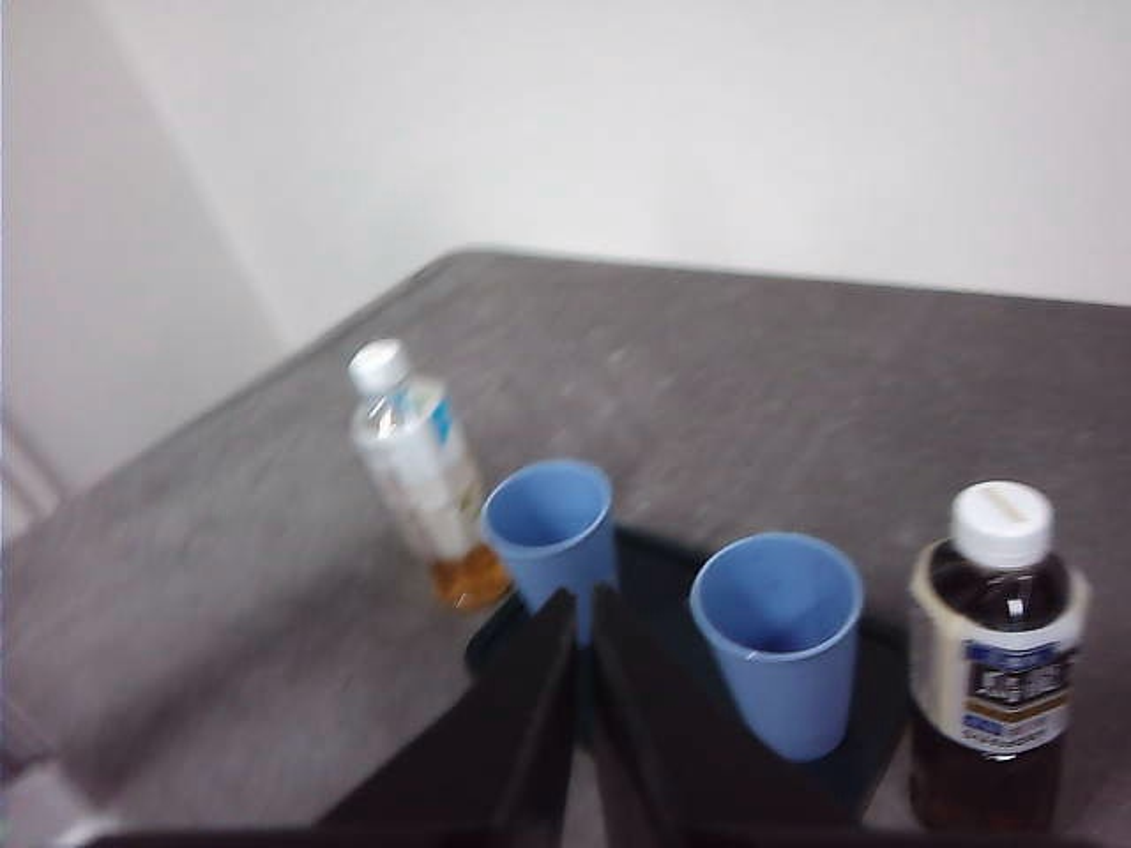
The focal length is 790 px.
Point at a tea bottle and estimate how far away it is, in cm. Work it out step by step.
Location: (997, 652)
Endpoints: (910, 657), (1075, 657)
Size in pixels = 1075 - 910 = 165 px
Physical size ≈ 6.6 cm
Depth = focal length · physical size / size in pixels = 790 · 6.6 / 165 = 31.6 cm
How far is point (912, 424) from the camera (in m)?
0.645
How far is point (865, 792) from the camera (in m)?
0.423
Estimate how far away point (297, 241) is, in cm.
141.8
